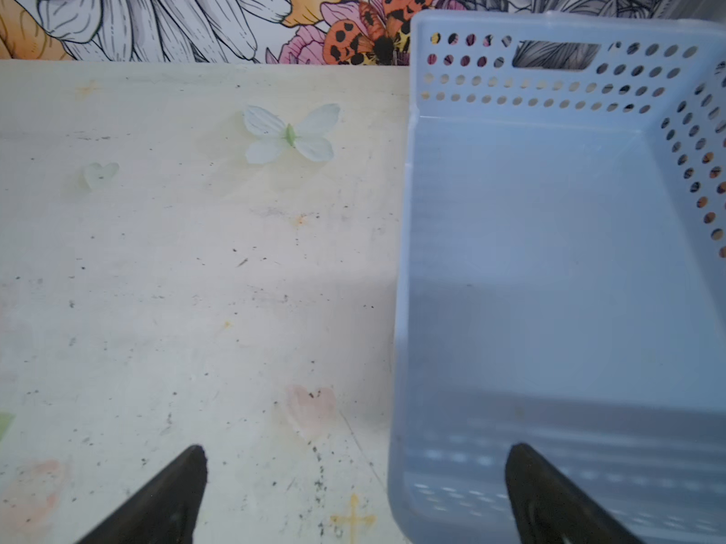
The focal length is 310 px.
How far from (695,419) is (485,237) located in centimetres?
17.4

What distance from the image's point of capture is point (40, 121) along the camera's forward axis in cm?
33.0

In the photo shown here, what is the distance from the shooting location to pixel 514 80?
0.293 metres

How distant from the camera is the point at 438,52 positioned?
278 millimetres

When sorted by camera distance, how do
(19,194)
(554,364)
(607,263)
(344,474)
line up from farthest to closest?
(19,194)
(607,263)
(554,364)
(344,474)

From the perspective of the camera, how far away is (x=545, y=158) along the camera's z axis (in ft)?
0.990

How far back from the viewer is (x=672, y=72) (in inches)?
10.91

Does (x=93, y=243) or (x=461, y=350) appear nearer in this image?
(x=461, y=350)

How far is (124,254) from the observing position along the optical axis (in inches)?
10.04

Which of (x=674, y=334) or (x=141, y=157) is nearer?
(x=674, y=334)

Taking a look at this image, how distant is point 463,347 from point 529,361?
0.046 m

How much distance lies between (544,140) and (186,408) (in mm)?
382

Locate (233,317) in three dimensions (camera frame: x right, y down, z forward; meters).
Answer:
(-0.099, 0.033, 0.230)

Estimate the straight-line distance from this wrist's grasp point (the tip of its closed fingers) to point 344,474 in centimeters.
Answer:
11.1

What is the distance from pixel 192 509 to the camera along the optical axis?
8.0 cm

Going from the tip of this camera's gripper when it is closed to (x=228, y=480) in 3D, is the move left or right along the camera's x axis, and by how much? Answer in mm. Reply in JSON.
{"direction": "left", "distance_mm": 80}

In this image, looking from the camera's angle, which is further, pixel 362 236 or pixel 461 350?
pixel 362 236

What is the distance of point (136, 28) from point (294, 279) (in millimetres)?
365

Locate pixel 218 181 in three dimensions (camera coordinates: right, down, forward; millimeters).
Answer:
(-137, -80, 292)

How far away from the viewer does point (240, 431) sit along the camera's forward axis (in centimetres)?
19.4

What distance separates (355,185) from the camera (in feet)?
0.947

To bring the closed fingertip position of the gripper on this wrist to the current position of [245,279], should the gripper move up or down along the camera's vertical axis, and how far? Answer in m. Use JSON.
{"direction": "up", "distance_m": 0.048}

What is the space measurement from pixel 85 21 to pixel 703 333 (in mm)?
661

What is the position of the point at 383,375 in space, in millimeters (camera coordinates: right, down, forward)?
(14, 68, 210)

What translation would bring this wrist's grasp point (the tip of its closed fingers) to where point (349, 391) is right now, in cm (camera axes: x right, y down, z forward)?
(-0.6, 2.2, 11.4)

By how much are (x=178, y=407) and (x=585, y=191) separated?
36.9cm

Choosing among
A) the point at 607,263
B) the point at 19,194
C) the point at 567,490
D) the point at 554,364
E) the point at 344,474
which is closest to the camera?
the point at 567,490
